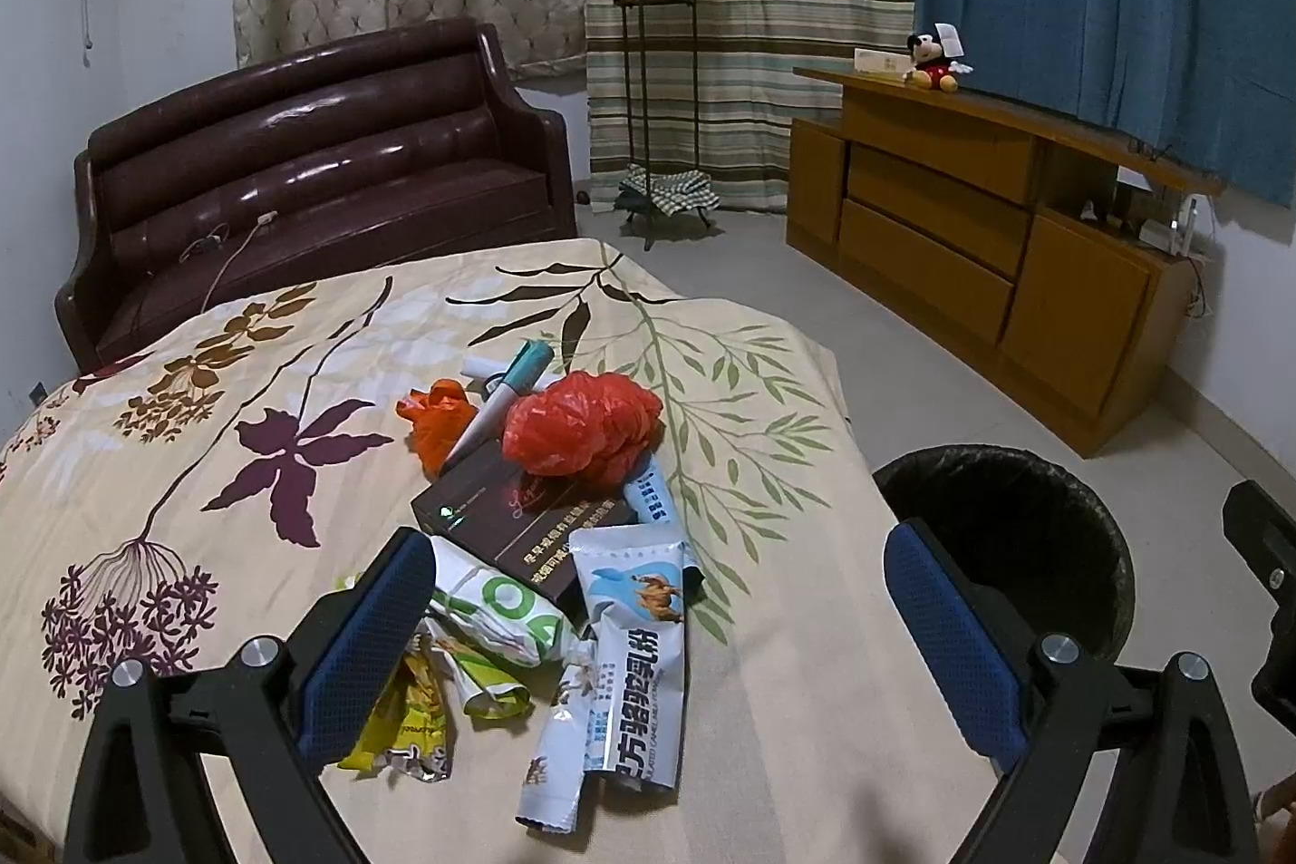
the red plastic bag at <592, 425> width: 0.045 m.
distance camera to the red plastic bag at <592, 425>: 0.225 m.
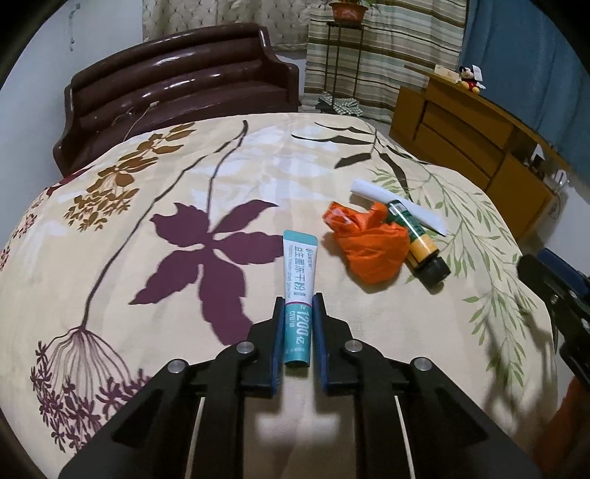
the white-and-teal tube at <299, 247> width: 0.014 m.
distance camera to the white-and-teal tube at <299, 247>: 0.144 m.
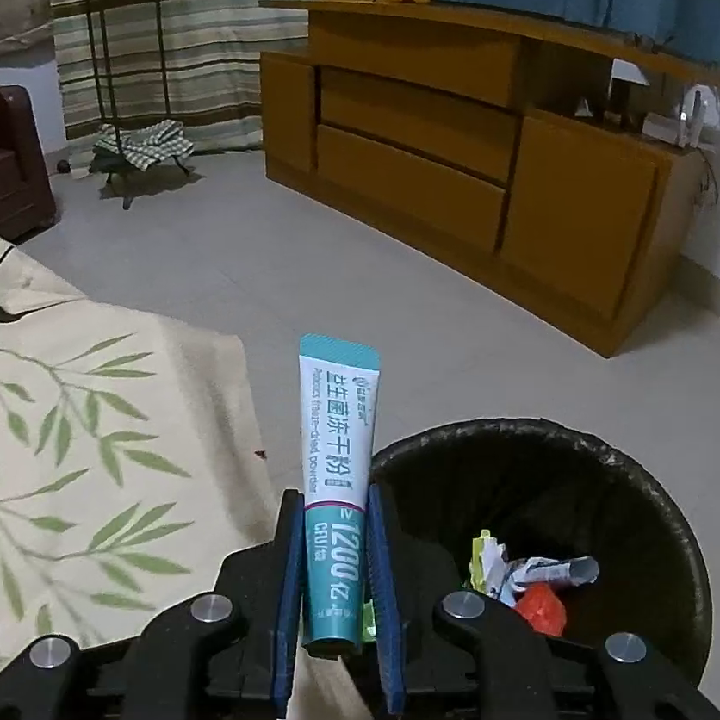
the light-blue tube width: 0.014 m.
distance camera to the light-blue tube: 0.144 m.
